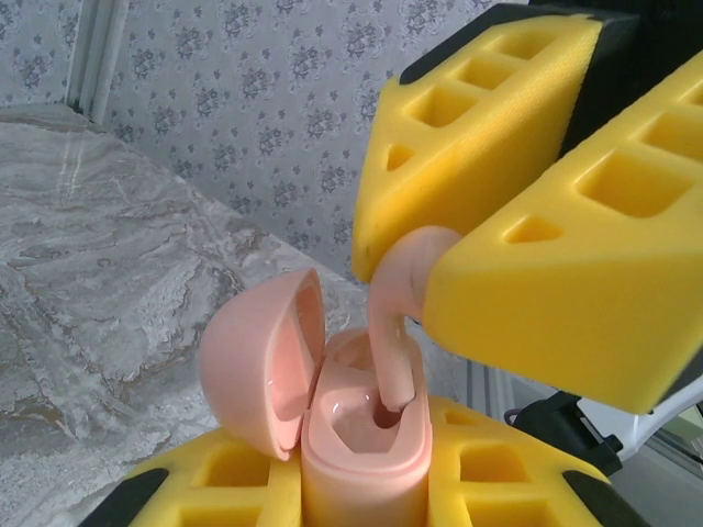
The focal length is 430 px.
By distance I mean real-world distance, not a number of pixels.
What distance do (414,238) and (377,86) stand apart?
0.603m

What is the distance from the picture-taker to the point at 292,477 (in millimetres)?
61

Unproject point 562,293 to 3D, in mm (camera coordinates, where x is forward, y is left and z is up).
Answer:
(52, -25, -4)

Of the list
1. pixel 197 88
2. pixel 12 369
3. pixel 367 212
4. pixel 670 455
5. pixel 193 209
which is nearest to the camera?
pixel 367 212

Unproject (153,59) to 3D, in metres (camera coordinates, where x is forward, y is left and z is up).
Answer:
(0.668, 0.319, 0.320)

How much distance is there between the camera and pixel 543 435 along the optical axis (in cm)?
37.5

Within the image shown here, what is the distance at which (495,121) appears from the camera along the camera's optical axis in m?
0.074

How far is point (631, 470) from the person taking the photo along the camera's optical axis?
2.044ft

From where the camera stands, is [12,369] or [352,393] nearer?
[352,393]

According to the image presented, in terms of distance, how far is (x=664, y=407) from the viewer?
0.349m

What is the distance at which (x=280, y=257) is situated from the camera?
0.617 m

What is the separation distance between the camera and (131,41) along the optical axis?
663 millimetres

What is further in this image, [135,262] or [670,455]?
[670,455]

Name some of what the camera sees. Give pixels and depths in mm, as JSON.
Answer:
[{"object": "pink charging case", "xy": [363, 439], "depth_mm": 71}, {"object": "pink earbud", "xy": [390, 329], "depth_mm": 70}]

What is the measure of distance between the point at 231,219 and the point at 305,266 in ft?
0.426

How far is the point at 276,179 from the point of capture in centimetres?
70.2

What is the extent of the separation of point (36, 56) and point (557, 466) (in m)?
0.791

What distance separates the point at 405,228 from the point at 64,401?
35.4 cm
